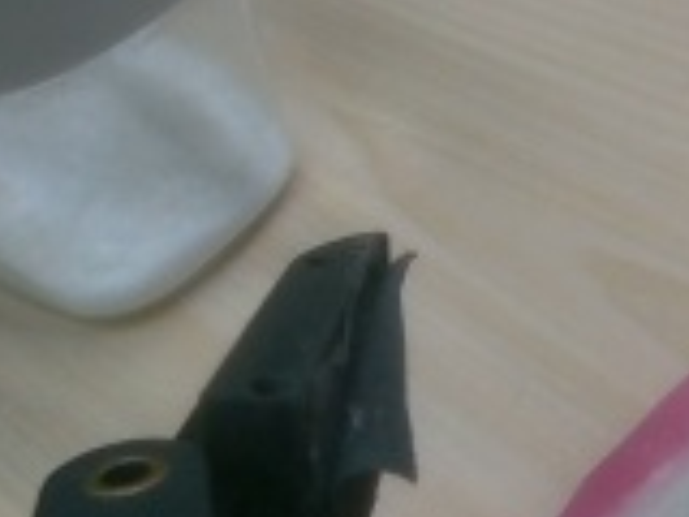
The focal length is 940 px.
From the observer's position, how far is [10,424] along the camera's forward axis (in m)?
0.211

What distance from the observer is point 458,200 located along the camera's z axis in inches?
9.12

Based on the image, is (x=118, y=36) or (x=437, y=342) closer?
(x=118, y=36)

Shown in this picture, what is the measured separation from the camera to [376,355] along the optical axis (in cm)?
9.2

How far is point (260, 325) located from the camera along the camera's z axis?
84mm

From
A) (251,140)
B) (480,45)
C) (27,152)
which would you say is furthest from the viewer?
(480,45)

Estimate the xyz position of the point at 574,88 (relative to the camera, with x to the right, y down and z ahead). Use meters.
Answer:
(0.064, -0.047, 0.253)

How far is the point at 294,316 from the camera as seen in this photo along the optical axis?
85mm

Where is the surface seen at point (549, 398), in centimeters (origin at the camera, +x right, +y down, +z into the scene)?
(4.3, 2.9, 19.1)

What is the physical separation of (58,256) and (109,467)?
0.493ft

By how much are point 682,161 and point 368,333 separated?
16.4 centimetres

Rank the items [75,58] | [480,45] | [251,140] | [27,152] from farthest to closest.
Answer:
[480,45] > [251,140] > [27,152] > [75,58]

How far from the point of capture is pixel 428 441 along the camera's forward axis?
19.0cm

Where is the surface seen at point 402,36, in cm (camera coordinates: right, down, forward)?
(1.8, -6.6, 28.0)

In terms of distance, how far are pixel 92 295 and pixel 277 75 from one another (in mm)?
91

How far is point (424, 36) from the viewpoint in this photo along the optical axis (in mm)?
278

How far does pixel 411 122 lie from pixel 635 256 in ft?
0.244

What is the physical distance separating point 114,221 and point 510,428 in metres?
0.095

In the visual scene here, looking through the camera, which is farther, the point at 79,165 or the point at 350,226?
the point at 350,226

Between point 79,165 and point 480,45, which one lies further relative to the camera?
point 480,45

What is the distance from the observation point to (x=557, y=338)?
0.200m

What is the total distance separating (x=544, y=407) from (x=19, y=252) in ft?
0.385

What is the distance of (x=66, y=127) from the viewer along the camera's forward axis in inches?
7.54
